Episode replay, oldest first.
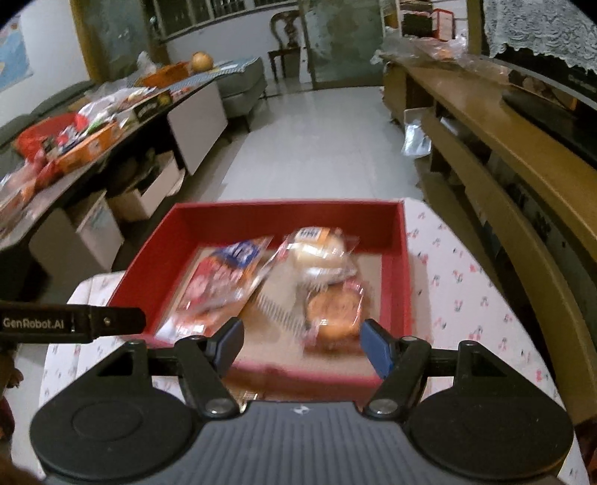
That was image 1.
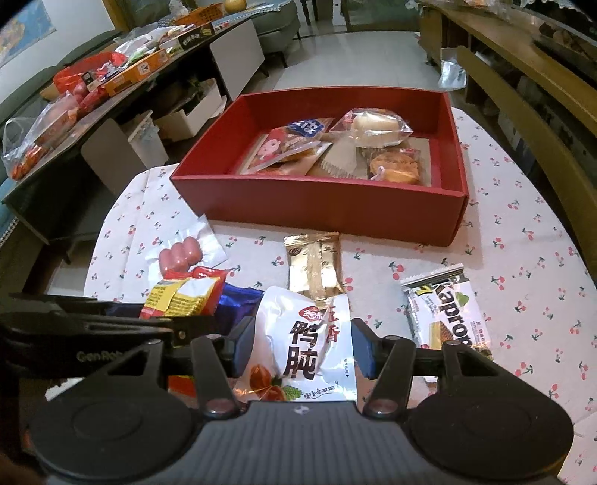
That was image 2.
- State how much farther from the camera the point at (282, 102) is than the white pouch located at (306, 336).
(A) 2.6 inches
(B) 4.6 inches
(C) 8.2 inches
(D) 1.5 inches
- C
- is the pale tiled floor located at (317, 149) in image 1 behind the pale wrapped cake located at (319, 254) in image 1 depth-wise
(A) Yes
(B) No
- A
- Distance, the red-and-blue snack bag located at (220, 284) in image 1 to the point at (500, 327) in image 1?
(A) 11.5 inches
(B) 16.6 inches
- A
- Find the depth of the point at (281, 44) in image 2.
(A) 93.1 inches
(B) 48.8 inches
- B
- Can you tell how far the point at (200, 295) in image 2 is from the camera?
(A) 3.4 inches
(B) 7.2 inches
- B
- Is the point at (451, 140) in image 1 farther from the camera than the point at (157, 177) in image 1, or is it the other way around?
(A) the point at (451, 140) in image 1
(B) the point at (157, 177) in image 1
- B
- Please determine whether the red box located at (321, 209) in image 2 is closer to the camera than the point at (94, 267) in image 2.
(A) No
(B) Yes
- B
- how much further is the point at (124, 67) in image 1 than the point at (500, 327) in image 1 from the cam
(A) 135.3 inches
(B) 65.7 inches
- B
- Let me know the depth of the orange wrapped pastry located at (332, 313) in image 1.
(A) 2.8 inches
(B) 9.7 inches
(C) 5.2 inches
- B
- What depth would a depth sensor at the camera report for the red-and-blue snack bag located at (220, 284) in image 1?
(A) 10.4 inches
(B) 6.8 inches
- A
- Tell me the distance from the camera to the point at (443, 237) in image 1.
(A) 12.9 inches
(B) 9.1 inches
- A
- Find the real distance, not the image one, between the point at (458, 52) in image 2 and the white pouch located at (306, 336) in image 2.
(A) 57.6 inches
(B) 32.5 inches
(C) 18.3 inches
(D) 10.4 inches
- B
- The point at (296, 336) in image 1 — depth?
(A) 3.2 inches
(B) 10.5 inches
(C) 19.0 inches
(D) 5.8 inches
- B
